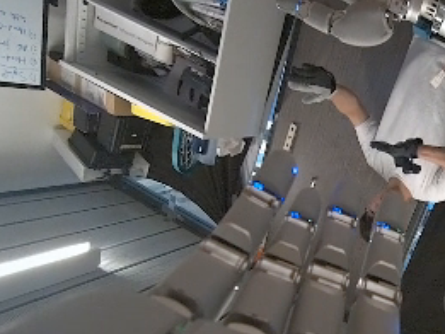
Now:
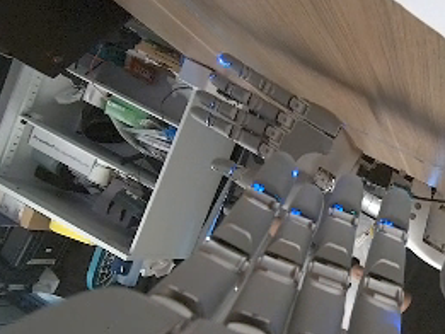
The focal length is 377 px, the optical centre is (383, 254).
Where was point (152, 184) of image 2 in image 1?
[214, 58]
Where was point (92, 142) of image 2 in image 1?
[150, 18]
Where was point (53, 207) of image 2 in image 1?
[131, 91]
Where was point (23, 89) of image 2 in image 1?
out of view
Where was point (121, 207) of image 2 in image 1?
[189, 85]
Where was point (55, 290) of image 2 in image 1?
[147, 174]
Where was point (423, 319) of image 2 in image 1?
out of view
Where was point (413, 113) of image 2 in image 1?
out of view
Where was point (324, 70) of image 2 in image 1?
out of view
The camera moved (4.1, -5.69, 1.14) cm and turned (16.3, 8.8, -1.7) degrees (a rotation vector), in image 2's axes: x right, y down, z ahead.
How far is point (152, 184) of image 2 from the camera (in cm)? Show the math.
Same point in image 1: (214, 58)
Lens distortion: small, but non-square pixels can throw off triangulation
Depth ≈ 179.3 cm
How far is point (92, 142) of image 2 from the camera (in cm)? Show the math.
Same point in image 1: (150, 18)
Lens distortion: small, but non-square pixels can throw off triangulation
Depth ≈ 200.6 cm
